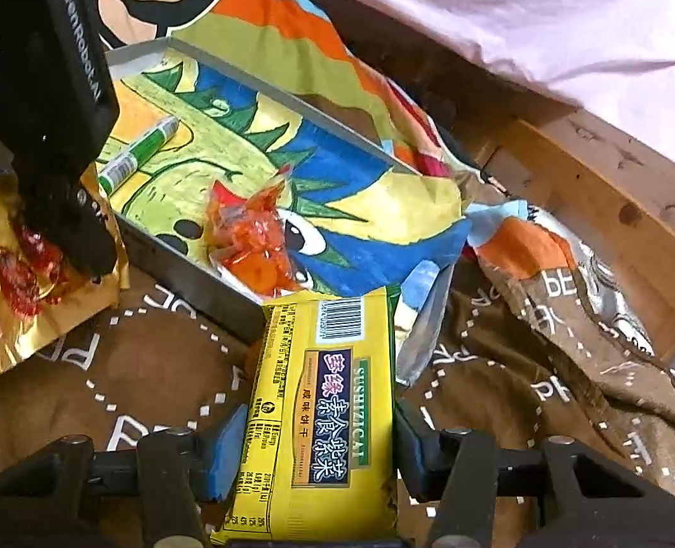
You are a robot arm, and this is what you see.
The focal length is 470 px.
the spot at 529,508 camera depth: 209 mm
closer: the spot at 352,77 or the gold pouch near 8,272: the gold pouch near 8,272
measured depth of the spot at 232,526: 104 mm
foreground pick, the spot at 249,348 vs the yellow packet near 319,431: the yellow packet near 319,431
the spot at 52,344 camera range: 186 mm
less depth (the spot at 377,442 vs the spot at 420,218): the spot at 377,442
distance between the yellow packet near 319,431 and the spot at 232,526: 36 mm
